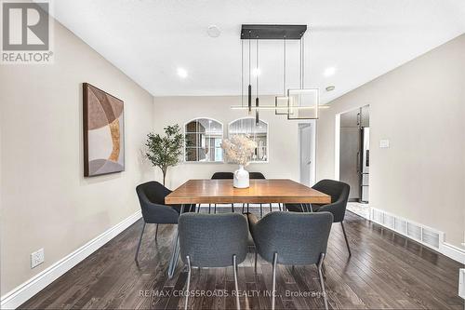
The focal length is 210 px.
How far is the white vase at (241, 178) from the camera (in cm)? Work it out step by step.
Endpoints: (240, 164), (240, 188)
True span ≈ 25.8 cm
Apparent span = 188 - 164 = 24 px
Depth = focal length · true span / apparent span = 210 · 25.8 / 24 = 225.8 cm
